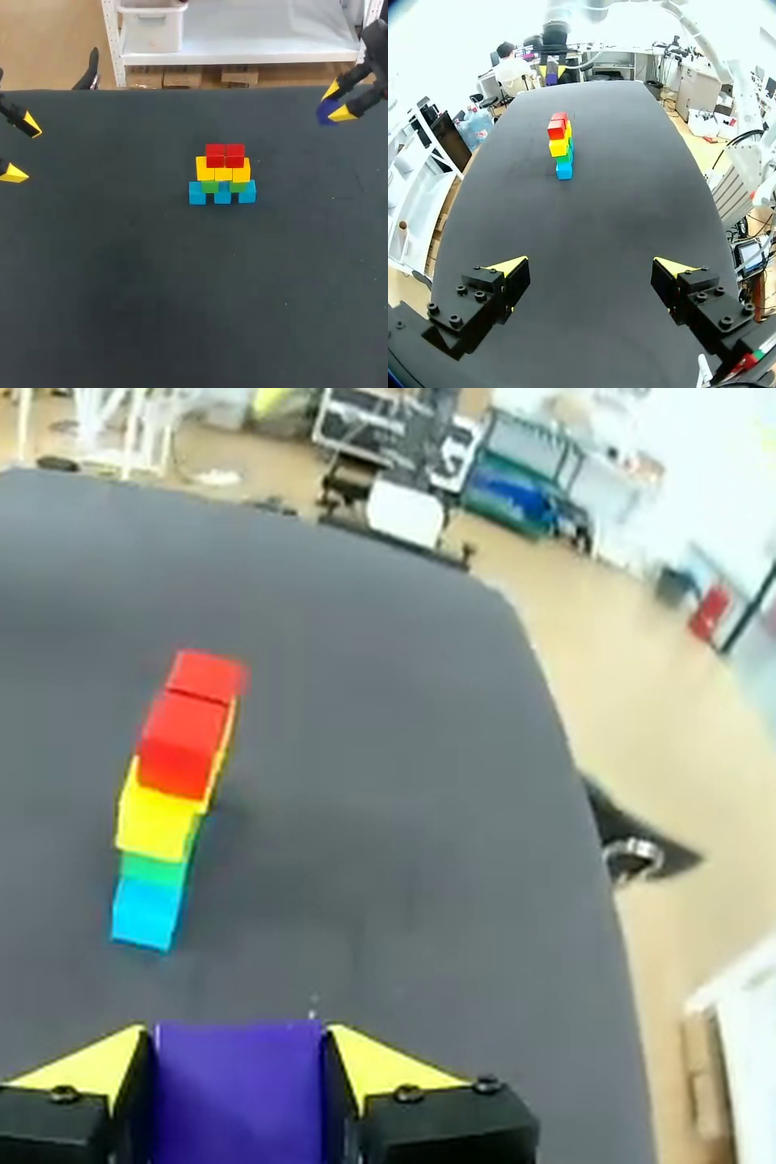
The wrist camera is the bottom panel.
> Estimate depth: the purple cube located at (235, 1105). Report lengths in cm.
Its depth is about 9.5 centimetres.
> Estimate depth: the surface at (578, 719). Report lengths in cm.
Its depth is about 229.9 centimetres.
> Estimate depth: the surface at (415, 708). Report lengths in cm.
Its depth is about 50.5 centimetres.
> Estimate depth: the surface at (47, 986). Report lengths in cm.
Its depth is about 24.1 centimetres.
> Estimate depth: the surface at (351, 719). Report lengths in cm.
Its depth is about 46.3 centimetres.
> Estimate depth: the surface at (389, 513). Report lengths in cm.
Its depth is about 245.3 centimetres.
